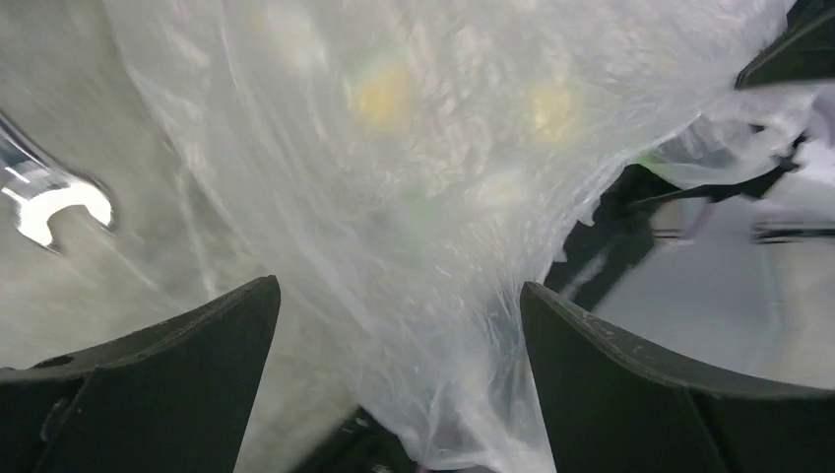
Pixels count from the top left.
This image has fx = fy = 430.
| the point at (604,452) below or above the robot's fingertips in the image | Below. |
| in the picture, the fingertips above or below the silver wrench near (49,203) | Below. |
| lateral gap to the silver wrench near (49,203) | 21.0 cm to the left. |
